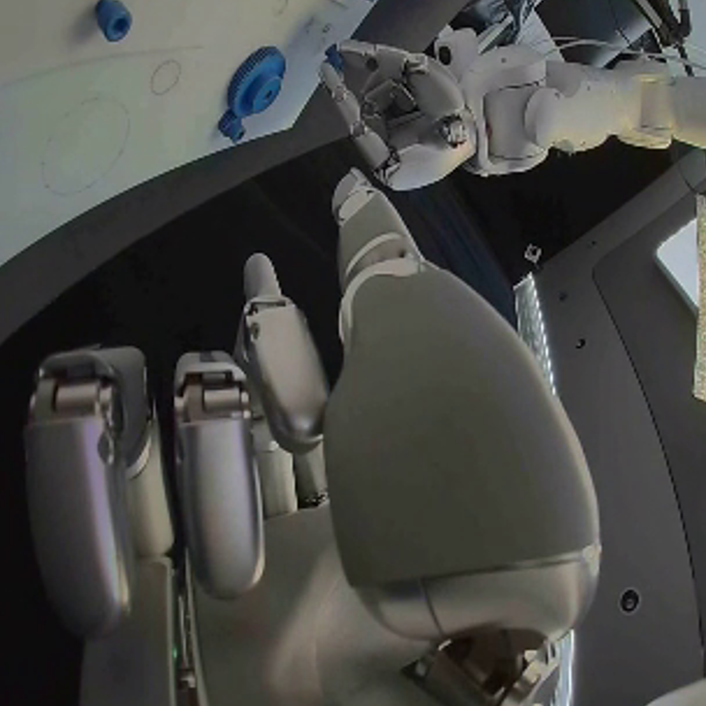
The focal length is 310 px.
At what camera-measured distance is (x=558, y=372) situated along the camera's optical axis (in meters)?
2.041

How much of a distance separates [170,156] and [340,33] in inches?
8.44

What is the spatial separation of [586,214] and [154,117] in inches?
129.93

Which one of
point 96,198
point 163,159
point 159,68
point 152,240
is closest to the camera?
point 159,68

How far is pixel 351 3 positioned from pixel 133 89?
8.99 inches

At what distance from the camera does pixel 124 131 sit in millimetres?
154

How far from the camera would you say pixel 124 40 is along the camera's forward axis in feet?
0.340

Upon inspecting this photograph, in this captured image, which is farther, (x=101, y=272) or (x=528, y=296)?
(x=528, y=296)

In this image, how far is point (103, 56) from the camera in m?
0.100

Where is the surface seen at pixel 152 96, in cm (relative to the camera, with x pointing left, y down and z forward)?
(13.3, -13.3, 15.3)

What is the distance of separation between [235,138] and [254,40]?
0.080 meters

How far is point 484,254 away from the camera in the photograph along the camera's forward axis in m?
2.428

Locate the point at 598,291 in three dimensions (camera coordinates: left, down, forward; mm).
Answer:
(-1972, -356, 2055)

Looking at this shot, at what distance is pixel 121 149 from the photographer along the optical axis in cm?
16.5

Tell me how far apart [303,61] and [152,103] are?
0.183 metres

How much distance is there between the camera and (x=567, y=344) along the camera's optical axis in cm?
208.0

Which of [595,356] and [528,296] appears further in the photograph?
[528,296]

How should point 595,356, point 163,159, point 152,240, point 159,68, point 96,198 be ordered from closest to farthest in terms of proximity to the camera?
point 159,68, point 96,198, point 163,159, point 152,240, point 595,356

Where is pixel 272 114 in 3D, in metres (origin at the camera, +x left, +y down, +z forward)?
(0.095, -0.225, 0.321)

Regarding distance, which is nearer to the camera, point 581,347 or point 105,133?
point 105,133

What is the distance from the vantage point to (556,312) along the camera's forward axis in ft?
7.551

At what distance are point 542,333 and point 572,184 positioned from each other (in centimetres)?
114.8

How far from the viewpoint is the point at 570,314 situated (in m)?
2.177
